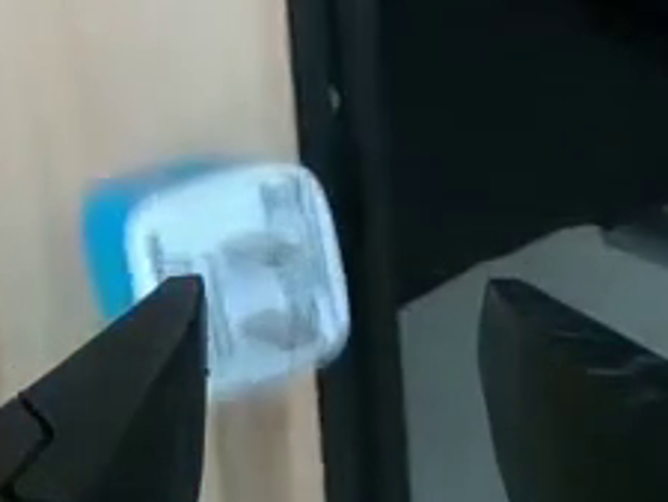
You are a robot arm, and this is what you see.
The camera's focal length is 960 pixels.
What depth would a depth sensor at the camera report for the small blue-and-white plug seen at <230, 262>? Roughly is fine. About 6 inches.
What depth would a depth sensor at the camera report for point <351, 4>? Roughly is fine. About 8 inches.
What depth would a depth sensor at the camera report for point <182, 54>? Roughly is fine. About 7 inches.
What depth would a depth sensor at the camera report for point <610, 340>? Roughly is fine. About 4 inches.
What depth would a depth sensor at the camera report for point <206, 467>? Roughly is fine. About 8 inches.
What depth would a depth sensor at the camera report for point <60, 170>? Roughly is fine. About 7 inches.
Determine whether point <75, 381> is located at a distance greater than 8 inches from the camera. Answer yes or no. No.
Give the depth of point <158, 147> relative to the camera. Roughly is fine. Around 7 inches.
